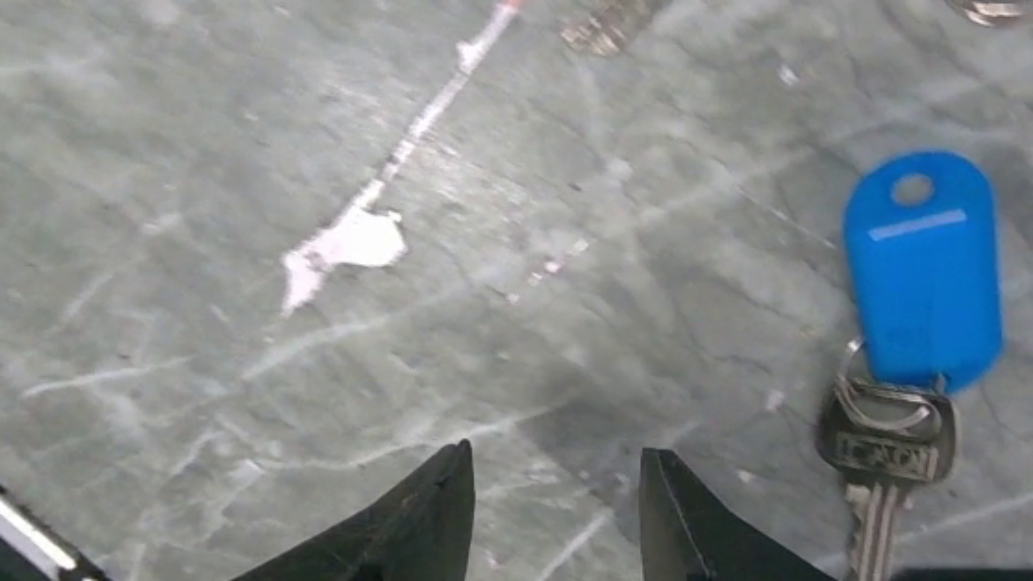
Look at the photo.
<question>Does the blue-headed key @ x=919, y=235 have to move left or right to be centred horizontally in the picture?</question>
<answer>left</answer>
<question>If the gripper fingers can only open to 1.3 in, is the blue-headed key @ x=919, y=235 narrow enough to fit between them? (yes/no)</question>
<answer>yes</answer>
